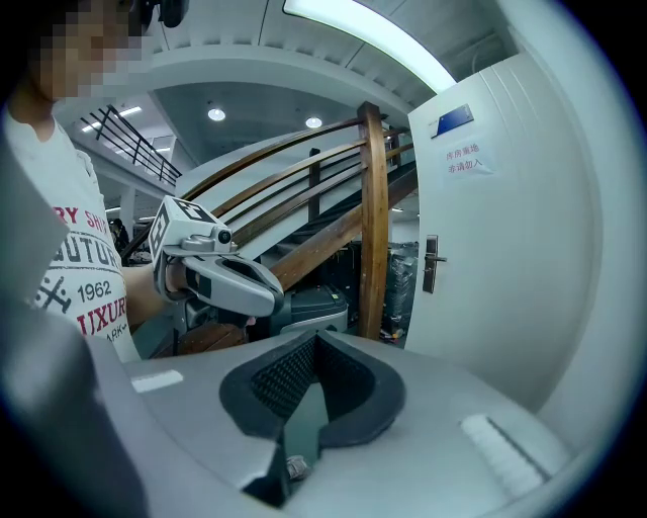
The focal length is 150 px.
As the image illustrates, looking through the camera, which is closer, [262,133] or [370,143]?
[370,143]

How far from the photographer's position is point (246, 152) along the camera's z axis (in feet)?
6.484

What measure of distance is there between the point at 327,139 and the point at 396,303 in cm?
298.1

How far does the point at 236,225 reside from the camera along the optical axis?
2.057 meters

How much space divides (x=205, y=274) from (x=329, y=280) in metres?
1.656

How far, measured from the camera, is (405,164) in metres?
2.762

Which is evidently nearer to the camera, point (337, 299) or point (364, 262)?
point (337, 299)

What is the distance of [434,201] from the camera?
2.494 feet

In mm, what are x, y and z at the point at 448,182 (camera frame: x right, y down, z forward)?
(694, -408, 656)

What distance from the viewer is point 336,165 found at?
2530 millimetres

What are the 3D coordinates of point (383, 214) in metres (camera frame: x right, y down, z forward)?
(0.487, -0.331, 1.150)

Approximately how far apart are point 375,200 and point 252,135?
2.511 m

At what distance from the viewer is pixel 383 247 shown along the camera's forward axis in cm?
118.0

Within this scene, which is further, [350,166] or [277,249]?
[350,166]

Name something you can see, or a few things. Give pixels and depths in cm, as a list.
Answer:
- wooden post (374, 223): 112.1 cm
- handle (432, 264): 79.9 cm

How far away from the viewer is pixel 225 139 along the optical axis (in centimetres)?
193.9

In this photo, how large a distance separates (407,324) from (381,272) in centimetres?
96.2

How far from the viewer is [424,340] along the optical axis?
0.829 metres
